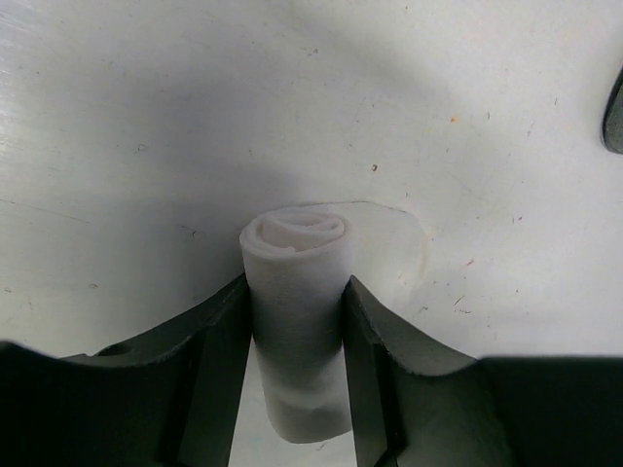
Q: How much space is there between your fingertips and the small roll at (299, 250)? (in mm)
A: 26 mm
